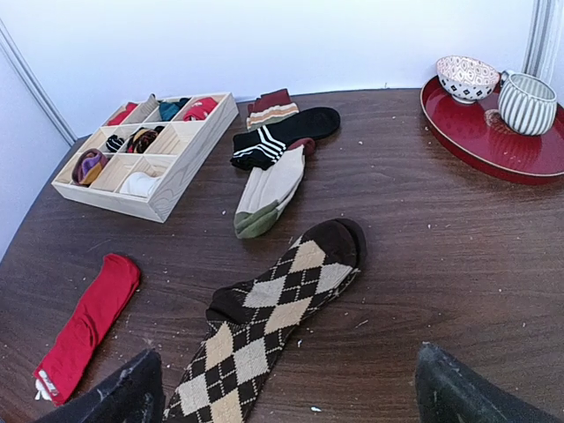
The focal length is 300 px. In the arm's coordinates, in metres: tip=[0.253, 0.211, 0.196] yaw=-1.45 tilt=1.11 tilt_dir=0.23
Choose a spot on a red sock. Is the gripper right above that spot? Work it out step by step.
Red sock: at (59, 372)
Going straight down, the gripper lands at: (333, 398)
Offset right in the image ≈ -0.346 m
Offset up in the image ≈ -0.004 m
Image right, in the arm's axes = (cos(yaw), sin(yaw)) = (cos(-1.45), sin(-1.45)) = (0.121, -0.993)
Image up, in the arm's axes = (-sin(yaw), cos(yaw)) = (0.993, 0.121)
Move = offset right × image right + offset up × image up = -0.346 × (0.121, -0.993) + (-0.004) × (0.993, 0.121) = (-0.046, 0.343) m
New position = tip + move = (0.253, 0.211) + (-0.046, 0.343) = (0.207, 0.554) m
Length of the move = √((-0.046)² + 0.343²) = 0.346 m
Lined up (within 0.02 m)? 0.346 ≥ 0.02, so no
